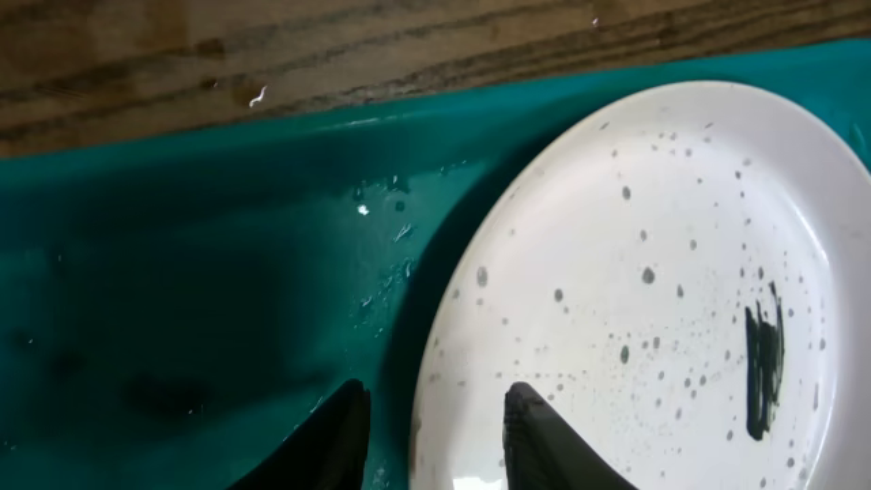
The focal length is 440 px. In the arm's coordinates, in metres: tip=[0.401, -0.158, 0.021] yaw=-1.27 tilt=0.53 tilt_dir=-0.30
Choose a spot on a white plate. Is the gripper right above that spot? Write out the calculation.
White plate: pixel (700, 184)
Spot straight below the gripper: (405, 369)
Gap right in the picture ≈ 0.095 m
Gap up in the picture ≈ 0.053 m
Picture right, in the arm's axes = (cos(yaw), sin(yaw)) = (cos(-1.27), sin(-1.27)) = (0.296, -0.955)
Picture up, in the arm's axes = (-sin(yaw), cos(yaw)) = (0.955, 0.296)
Move = gap right * picture right + gap up * picture up = 0.095 * (0.296, -0.955) + 0.053 * (0.955, 0.296) = (0.079, -0.075) m
Target = tip + move = (0.401, -0.158) + (0.079, -0.075) = (0.480, -0.233) m
Length of the move = sqrt(0.079^2 + (-0.075)^2) = 0.109 m
Lined up (within 0.02 m)? 0.109 >= 0.02, so no
